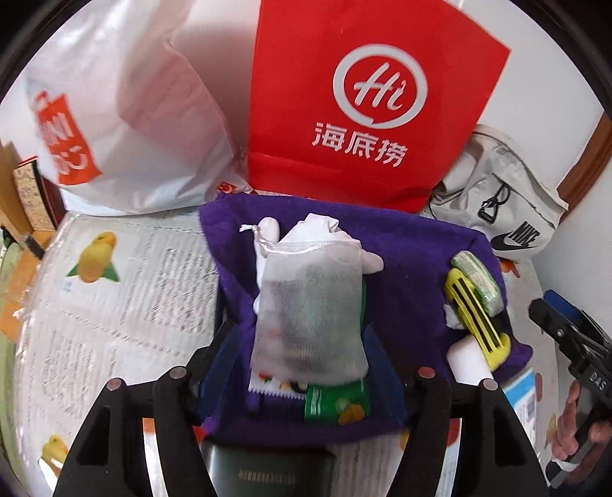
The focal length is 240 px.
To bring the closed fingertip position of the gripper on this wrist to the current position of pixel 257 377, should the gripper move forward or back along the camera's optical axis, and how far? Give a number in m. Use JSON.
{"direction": "forward", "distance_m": 0.020}

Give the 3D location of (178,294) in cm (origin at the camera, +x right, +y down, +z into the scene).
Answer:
(-11.0, 2.6, 18.9)

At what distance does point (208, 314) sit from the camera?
0.609 ft

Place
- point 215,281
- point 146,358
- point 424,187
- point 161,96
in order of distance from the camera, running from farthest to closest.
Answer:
point 424,187, point 215,281, point 146,358, point 161,96

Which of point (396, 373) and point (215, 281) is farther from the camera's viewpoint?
point (215, 281)

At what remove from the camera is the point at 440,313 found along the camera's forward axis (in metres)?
0.224

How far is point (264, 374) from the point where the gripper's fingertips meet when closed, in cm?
5.4

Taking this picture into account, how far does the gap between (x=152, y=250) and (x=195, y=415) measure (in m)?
0.196

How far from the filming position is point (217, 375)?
0.257ft

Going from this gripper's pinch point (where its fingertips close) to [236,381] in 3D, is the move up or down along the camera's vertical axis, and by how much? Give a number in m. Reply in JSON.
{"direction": "down", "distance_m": 0.047}

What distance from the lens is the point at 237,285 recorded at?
17.7 cm

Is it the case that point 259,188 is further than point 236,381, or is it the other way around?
point 259,188

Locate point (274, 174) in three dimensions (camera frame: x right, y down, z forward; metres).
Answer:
(-0.031, -0.102, 0.250)

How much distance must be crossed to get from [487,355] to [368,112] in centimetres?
24.3

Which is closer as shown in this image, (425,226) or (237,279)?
(237,279)

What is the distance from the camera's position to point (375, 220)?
240 mm

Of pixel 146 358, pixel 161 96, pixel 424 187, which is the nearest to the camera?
pixel 161 96

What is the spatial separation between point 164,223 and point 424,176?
0.293 m

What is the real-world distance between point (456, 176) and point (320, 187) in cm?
19.0

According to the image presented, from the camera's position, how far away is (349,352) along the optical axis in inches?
6.40

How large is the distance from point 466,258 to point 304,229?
18.7cm

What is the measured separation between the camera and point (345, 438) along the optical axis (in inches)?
4.91

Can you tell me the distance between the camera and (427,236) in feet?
0.854

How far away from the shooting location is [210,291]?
19.7 centimetres

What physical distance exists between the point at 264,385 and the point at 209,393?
0.089m

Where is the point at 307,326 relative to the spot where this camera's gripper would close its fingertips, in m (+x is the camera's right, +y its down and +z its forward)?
(0.004, 0.009, 0.037)

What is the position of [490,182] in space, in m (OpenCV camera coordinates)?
(0.256, -0.112, 0.228)
